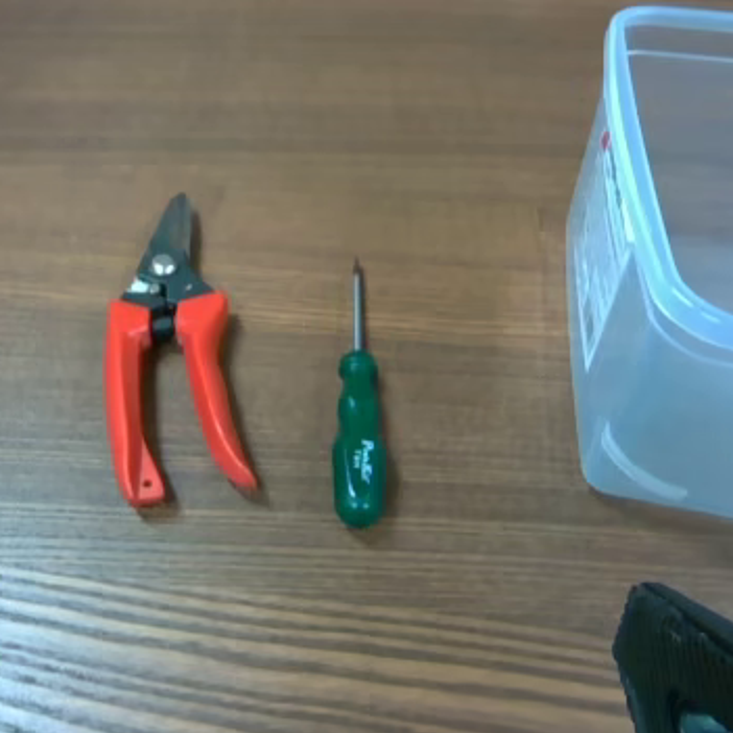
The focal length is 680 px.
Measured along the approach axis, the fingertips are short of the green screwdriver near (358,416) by 0.143 m.
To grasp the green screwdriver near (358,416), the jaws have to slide right.
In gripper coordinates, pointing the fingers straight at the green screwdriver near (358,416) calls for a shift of 0.020 m to the right and 0.049 m down.
